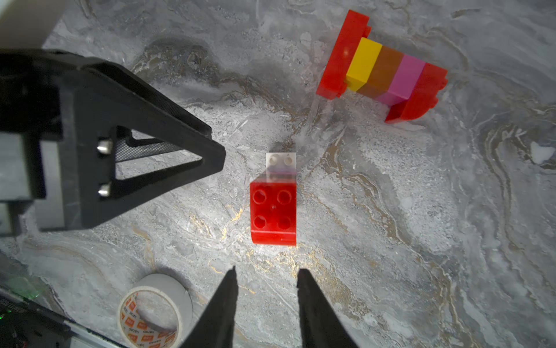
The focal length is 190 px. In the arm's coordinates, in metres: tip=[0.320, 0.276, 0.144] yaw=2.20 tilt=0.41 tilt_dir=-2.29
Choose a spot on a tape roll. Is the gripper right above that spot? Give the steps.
Tape roll: at (168, 286)
Going straight down, the gripper lands at: (277, 240)
Error right in the image ≈ -0.140 m
Error up in the image ≈ -0.094 m
Image right, in the arm's axes = (cos(yaw), sin(yaw)) = (cos(2.20), sin(2.20)) = (-0.589, 0.808)
Image up, in the arm's axes = (-sin(yaw), cos(yaw)) = (-0.808, -0.589)
Move = error right · image right + error up · image up = -0.140 · (-0.589, 0.808) + (-0.094) · (-0.808, -0.589) = (0.158, -0.058) m
New position = tip + move = (0.320, 0.276) + (0.158, -0.058) = (0.478, 0.218) m
Distance to move = √(0.158² + (-0.058)²) = 0.168 m
Lined up (within 0.02 m)? 0.168 ≥ 0.02, so no
